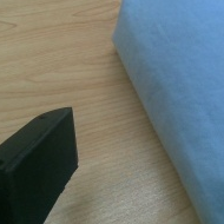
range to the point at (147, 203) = 0.116 metres
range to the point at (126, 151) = 0.131 metres
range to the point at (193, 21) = 0.107 metres
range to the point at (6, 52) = 0.171 metres
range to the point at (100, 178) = 0.124 metres
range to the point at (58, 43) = 0.174 metres
